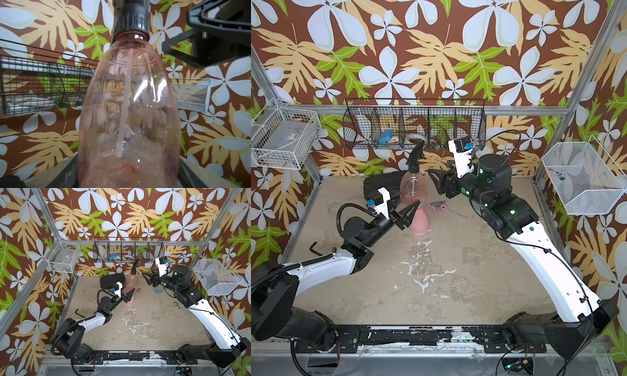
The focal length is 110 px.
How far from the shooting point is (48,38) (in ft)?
1.241

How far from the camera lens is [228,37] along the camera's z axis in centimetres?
10.1

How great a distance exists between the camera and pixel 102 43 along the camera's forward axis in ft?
1.783

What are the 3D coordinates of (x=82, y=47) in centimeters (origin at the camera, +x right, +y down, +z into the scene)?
(-19.1, -19.4, 47.4)

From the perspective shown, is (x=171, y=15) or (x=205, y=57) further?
(x=171, y=15)

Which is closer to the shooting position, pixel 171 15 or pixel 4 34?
pixel 4 34

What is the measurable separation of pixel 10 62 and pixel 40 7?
0.194 meters

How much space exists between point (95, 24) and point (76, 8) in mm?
95

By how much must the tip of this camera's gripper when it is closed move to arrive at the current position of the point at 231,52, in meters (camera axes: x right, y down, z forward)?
(0.136, -0.100, 0.038)

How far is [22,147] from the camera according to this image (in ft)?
1.266

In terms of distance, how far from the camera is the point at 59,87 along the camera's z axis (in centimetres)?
43.5

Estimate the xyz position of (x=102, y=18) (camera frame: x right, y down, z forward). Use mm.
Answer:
(-112, -355, 523)

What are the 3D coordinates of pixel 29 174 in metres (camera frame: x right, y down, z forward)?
(-0.370, 0.293, 0.416)

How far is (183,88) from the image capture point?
0.624 m

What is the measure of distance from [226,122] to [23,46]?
0.878 m

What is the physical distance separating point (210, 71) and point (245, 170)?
455mm

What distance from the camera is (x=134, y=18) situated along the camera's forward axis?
0.245 feet

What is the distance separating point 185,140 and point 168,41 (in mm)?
659

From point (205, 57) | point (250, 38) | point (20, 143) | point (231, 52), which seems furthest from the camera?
point (20, 143)

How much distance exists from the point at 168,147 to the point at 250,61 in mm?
657

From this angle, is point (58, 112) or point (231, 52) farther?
point (58, 112)

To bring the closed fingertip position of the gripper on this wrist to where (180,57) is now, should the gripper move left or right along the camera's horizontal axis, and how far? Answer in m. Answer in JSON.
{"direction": "right", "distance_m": 0.089}

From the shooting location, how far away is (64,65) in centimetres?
40.3

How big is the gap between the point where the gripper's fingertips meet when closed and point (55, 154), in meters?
0.531

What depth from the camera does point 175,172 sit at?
2.52 inches

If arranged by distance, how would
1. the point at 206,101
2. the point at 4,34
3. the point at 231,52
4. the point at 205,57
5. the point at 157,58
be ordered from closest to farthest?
the point at 157,58
the point at 231,52
the point at 205,57
the point at 4,34
the point at 206,101

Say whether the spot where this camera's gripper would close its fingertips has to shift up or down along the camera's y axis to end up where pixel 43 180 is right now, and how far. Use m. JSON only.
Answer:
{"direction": "down", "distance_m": 0.246}
